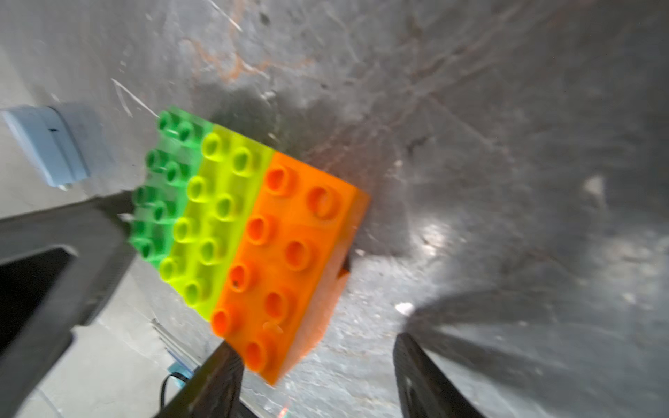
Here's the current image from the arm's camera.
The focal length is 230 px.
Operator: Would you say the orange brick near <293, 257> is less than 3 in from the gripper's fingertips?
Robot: yes
